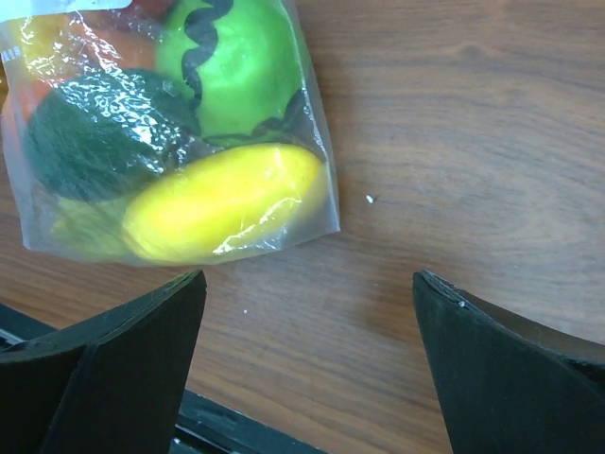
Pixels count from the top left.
Which one is farther, camera-wise: the point at (111, 438) or the point at (313, 200)?
the point at (313, 200)
What's the distance to the point at (444, 78) from the camera position?
20.9 cm
depth of the point at (494, 288)
20.2 cm
Say which is nearer to the lens: the point at (383, 281) or the point at (124, 369).
the point at (124, 369)
Estimate depth: the point at (277, 282).
24.4 cm
From the point at (277, 282), how far is the point at (494, 288)?
12.9 cm
